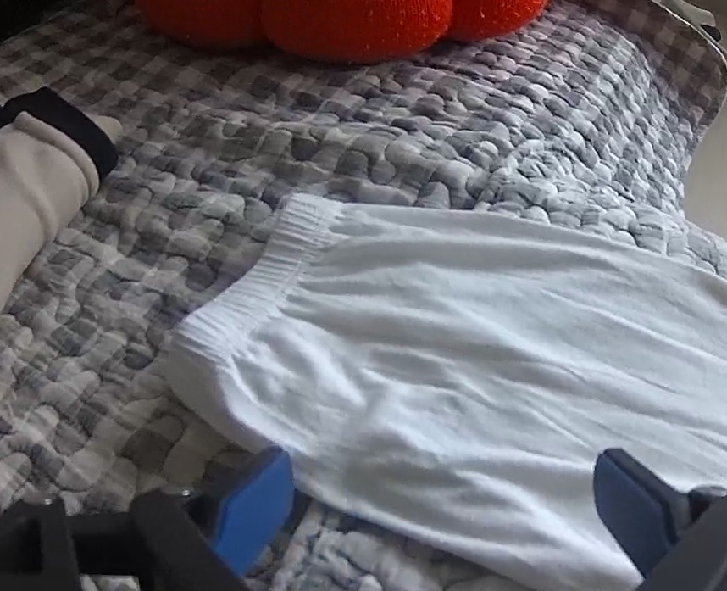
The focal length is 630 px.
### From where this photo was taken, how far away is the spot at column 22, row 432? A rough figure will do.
239 mm

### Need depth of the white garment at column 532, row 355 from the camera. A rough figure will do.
237 mm

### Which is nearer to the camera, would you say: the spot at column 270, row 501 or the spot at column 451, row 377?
The spot at column 270, row 501

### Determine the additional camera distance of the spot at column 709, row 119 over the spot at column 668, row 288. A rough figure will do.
280 mm

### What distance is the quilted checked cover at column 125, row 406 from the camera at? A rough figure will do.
250 mm

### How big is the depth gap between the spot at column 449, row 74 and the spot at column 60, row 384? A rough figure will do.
174 mm

